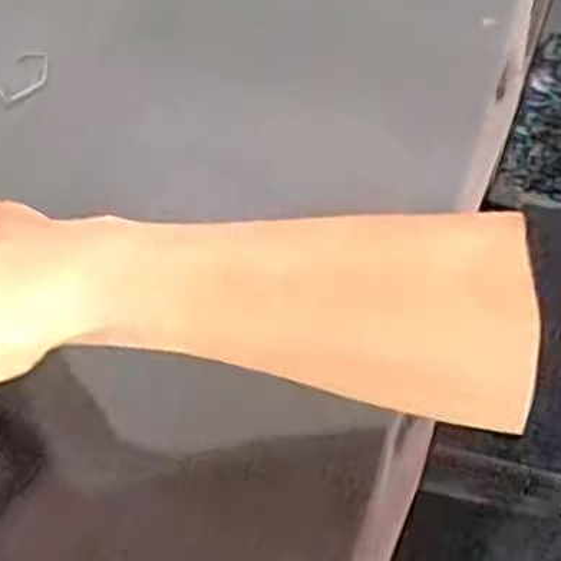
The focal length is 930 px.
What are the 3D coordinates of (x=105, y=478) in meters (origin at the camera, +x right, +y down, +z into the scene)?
(-0.068, 0.077, 0.363)

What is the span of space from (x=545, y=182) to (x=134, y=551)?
1.365 ft

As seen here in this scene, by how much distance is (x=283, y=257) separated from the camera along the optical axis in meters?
0.30

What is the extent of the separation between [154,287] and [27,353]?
0.05m

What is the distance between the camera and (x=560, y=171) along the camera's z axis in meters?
0.65

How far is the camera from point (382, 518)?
352 mm

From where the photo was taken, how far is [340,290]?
302mm

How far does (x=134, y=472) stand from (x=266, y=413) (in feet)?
0.18

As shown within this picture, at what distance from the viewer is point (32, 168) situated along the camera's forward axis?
0.51 metres

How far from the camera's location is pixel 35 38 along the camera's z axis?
1.688ft

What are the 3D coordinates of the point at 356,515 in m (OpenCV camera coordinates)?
(0.027, 0.086, 0.353)

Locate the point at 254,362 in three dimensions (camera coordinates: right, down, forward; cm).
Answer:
(-0.9, 2.7, 31.4)

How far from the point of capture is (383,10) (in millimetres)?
573

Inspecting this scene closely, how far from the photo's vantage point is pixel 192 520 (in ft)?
1.17

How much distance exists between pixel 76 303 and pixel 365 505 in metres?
0.13

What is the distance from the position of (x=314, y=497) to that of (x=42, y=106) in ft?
0.91

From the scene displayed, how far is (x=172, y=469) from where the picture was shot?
362 mm
